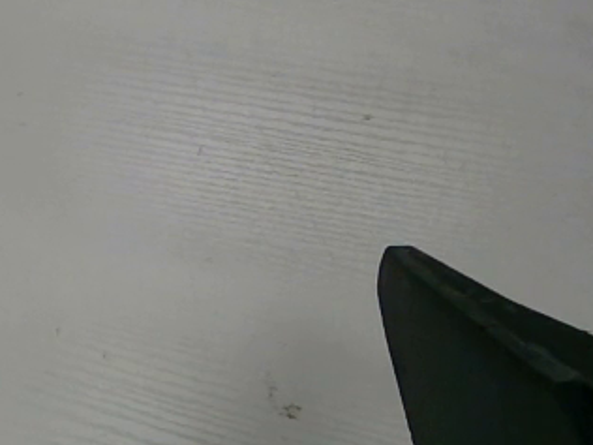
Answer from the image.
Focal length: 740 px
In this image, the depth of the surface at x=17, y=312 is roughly 325 millimetres.
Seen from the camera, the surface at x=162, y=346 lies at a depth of 323 millimetres.
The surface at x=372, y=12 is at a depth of 330 millimetres.
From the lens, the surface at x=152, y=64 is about 330 millimetres away.
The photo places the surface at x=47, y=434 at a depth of 322 millimetres.
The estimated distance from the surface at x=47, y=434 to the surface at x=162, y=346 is 66 millimetres.
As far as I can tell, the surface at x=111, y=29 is 331 millimetres from the camera.
